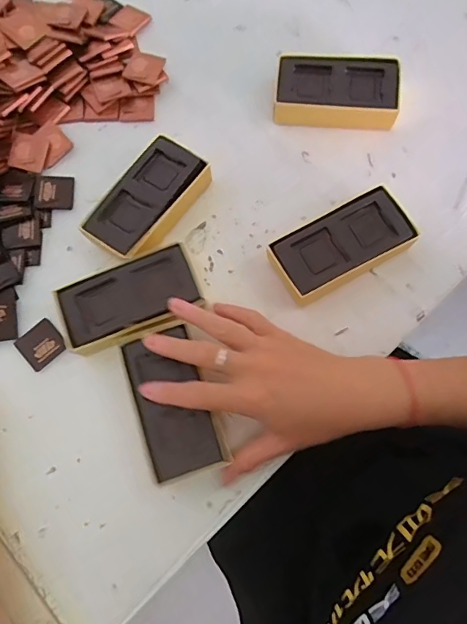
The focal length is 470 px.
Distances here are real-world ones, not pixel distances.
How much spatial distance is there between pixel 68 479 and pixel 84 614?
9.5cm

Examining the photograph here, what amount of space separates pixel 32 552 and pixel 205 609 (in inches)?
37.70

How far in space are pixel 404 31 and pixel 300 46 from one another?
108 mm

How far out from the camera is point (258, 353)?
0.340 metres

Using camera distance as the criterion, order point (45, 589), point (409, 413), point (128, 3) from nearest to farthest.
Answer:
point (409, 413), point (45, 589), point (128, 3)

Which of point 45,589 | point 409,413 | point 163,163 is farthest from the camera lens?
point 163,163

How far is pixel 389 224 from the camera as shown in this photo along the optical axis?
389 millimetres

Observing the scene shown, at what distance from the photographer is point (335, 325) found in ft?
1.292

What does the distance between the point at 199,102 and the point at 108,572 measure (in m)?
0.424

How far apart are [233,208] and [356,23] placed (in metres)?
0.248

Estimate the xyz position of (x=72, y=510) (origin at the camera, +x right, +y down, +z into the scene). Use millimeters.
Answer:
(-125, 154, 373)

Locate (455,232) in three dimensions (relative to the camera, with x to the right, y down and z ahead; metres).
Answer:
(0.201, -0.071, 0.414)

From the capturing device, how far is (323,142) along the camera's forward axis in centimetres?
44.5

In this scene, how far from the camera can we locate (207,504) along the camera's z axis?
0.367 m

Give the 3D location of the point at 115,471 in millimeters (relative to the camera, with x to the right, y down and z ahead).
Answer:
(-93, 126, 376)

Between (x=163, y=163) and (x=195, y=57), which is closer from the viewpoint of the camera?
(x=163, y=163)

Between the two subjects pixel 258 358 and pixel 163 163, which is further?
pixel 163 163

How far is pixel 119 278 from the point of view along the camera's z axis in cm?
39.2

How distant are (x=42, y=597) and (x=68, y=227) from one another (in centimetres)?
30.1

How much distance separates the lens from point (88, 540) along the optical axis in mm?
364

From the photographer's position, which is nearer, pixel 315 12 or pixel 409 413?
pixel 409 413

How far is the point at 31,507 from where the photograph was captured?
1.235ft

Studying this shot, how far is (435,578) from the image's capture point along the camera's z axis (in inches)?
11.17
